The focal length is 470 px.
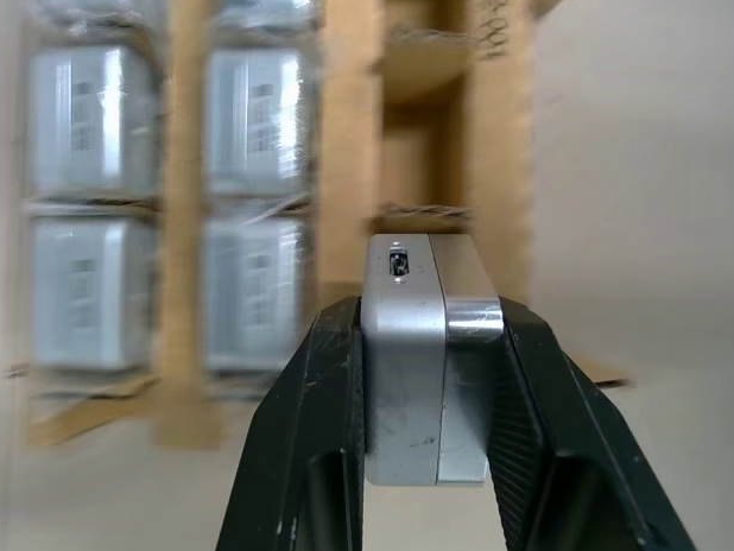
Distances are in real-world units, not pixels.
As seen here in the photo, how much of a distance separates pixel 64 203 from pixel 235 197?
0.148ft

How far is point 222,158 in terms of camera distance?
121 mm

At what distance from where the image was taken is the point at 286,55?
0.399ft

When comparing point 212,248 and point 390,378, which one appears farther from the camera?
point 212,248

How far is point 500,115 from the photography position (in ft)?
0.419

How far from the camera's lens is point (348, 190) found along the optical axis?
4.93 inches

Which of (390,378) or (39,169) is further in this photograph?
(39,169)

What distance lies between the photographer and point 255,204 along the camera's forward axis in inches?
4.76

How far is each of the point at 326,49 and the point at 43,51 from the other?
0.073m

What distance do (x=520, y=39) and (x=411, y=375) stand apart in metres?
0.105

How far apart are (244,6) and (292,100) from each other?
28 mm

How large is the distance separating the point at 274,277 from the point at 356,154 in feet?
0.130

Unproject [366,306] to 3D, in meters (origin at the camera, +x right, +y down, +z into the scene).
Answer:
(0.000, 0.005, 0.077)

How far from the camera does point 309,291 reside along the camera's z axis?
0.123 metres

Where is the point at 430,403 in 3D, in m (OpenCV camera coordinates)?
(0.011, 0.021, 0.077)

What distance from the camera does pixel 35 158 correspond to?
122mm

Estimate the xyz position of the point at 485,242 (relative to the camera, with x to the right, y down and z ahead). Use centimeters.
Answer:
(3.2, -0.9, 12.5)

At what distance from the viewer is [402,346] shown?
0.073 meters

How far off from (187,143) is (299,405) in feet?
0.301

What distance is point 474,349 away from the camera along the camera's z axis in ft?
0.239
